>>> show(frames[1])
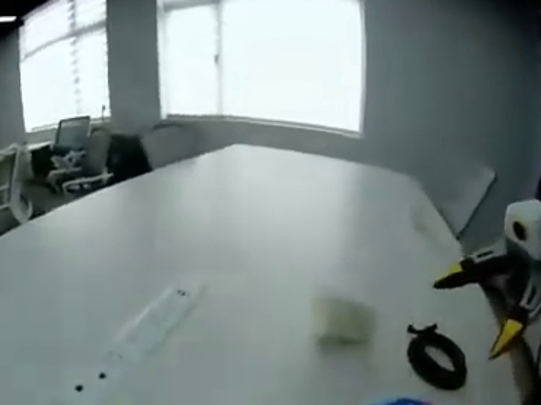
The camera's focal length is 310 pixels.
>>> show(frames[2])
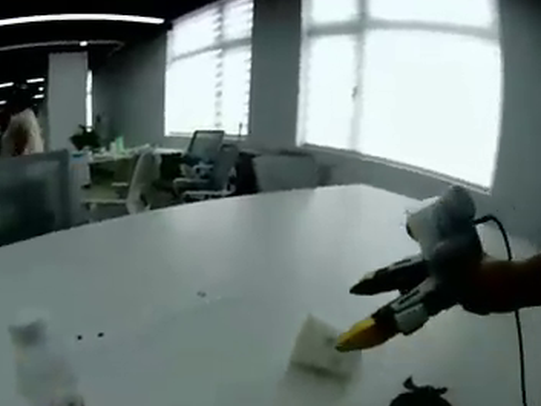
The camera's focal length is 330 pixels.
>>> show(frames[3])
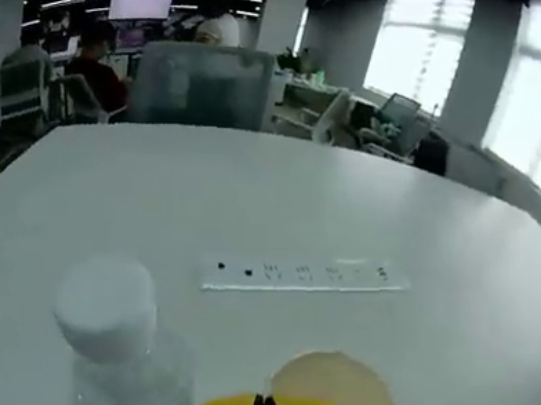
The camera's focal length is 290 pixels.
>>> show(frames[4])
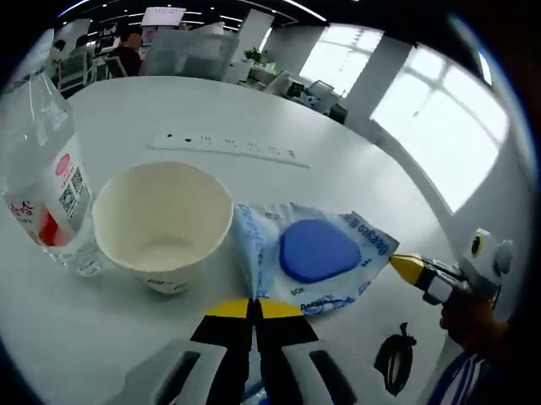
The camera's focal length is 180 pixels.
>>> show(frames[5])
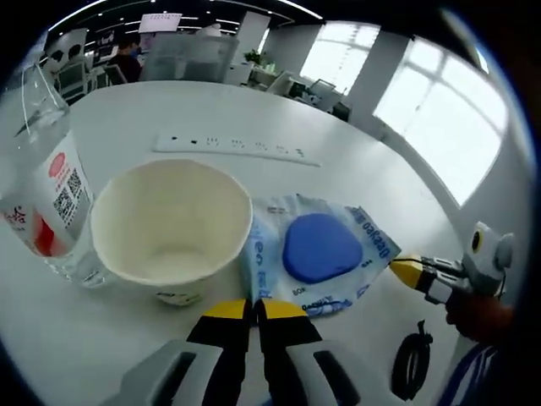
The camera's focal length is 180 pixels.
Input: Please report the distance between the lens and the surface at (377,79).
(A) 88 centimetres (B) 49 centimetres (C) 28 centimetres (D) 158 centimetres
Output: (D)
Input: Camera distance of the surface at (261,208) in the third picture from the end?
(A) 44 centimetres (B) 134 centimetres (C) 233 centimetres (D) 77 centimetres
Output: (A)
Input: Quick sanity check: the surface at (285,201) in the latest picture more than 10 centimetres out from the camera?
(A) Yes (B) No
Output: (A)
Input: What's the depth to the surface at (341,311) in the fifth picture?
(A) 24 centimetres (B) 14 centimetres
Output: (B)
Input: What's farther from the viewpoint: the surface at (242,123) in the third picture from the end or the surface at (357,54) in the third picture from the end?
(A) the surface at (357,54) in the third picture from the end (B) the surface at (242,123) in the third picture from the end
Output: (A)
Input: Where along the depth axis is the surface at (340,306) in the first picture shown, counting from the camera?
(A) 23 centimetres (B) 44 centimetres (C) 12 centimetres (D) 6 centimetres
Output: (B)
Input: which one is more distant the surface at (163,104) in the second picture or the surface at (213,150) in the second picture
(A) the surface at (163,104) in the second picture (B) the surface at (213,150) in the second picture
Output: (A)
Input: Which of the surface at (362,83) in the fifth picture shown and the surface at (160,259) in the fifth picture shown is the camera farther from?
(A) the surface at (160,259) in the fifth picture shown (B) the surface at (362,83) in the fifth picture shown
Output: (B)
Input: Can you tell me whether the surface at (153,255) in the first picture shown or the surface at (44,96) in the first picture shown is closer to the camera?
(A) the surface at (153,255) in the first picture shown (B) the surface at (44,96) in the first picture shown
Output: (A)
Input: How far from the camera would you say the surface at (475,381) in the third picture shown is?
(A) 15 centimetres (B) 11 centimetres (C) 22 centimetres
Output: (C)
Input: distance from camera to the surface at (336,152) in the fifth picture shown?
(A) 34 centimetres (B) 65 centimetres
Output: (A)
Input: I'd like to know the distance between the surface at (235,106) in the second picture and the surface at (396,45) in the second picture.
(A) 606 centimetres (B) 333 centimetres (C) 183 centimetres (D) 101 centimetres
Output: (C)
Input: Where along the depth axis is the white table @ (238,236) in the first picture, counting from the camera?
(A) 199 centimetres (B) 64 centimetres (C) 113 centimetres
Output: (B)
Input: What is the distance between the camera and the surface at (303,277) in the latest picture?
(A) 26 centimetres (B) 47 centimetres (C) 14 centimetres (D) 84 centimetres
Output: (C)
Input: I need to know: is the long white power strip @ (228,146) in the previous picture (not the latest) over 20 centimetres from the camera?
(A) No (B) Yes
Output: (B)
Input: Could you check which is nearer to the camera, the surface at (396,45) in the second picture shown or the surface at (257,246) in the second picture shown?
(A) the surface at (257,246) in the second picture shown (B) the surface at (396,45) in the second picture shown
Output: (A)
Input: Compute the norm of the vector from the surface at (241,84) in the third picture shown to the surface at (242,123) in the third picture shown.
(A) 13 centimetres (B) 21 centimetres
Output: (A)
